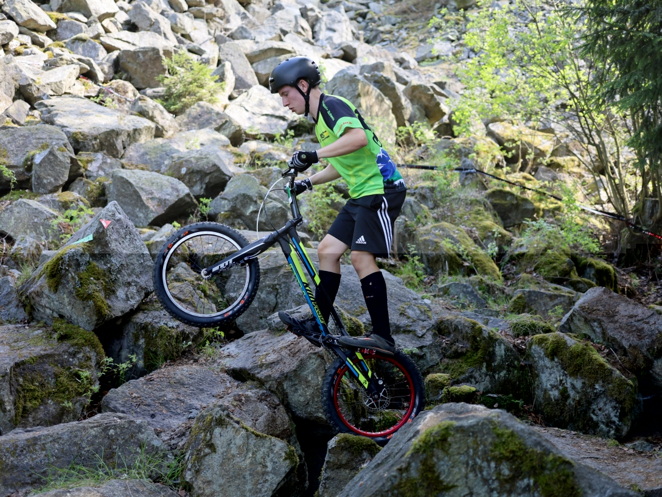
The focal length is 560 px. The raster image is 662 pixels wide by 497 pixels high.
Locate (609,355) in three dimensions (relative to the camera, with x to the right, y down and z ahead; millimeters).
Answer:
(2726, 1045, 5464)

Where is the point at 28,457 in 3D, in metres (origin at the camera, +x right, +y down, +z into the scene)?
(-1.97, 1.36, 3.68)

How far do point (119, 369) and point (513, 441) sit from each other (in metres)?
3.80

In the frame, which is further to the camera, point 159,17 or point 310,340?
point 159,17

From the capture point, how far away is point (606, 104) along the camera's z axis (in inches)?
273

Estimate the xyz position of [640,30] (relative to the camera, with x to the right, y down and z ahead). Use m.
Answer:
(3.21, -2.26, 5.78)

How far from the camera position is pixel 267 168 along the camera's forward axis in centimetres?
1047

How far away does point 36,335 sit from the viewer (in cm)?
486

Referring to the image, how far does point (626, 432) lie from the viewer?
4.88 metres

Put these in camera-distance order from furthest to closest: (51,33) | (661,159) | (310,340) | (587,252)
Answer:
(51,33), (587,252), (661,159), (310,340)

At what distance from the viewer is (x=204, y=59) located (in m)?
17.0

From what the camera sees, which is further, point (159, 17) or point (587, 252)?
point (159, 17)

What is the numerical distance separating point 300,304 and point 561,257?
500 centimetres

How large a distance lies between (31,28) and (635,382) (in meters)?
17.1

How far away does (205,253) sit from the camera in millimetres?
4934

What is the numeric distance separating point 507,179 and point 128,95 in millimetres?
9588

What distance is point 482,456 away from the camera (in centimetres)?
250

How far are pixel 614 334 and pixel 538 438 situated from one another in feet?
11.5

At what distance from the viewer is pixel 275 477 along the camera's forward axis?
391cm

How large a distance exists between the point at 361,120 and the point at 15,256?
15.8 ft

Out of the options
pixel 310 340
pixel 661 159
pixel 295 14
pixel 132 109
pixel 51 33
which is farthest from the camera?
pixel 295 14

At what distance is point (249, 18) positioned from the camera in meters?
23.5

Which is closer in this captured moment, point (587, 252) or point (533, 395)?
point (533, 395)
